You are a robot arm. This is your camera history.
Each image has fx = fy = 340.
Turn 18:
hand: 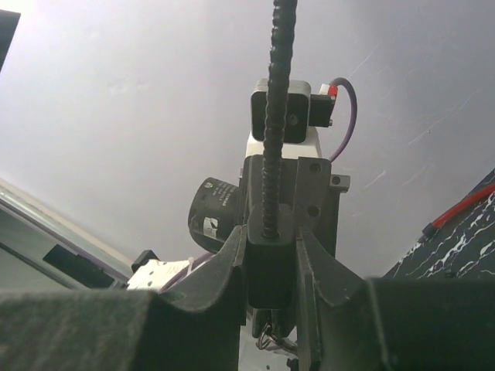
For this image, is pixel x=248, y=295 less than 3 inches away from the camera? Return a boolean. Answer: False
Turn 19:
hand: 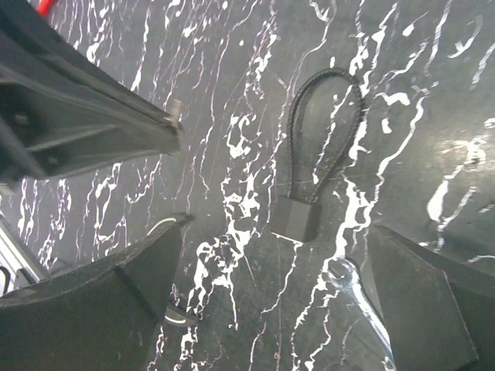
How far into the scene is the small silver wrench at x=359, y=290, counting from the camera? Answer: The distance between the lens and the small silver wrench at x=359, y=290 is 9.6 inches.
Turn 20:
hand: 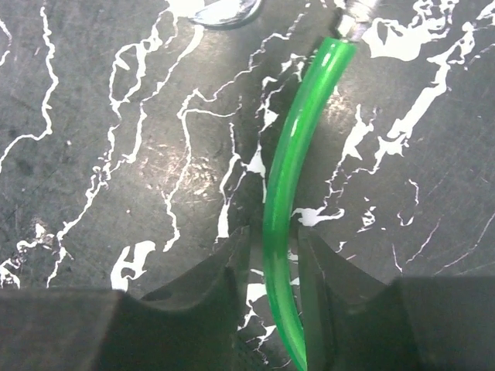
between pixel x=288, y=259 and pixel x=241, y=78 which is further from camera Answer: Of pixel x=288, y=259 and pixel x=241, y=78, the camera is farther from pixel x=288, y=259.
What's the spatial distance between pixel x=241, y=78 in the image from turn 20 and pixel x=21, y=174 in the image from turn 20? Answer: The straight-line distance between pixel x=241, y=78 in the image from turn 20 and pixel x=21, y=174 in the image from turn 20 is 4.0 inches.
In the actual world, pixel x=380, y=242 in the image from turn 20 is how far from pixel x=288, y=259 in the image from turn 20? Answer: distance from pixel x=380, y=242 in the image from turn 20 to pixel x=288, y=259 in the image from turn 20 is roughly 1.8 inches
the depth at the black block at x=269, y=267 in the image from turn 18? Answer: The range from the camera to the black block at x=269, y=267 in the image from turn 18 is 4.9 inches.
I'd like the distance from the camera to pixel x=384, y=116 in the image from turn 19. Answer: Pixel x=384, y=116 in the image from turn 19 has a depth from the camera of 9.3 inches.
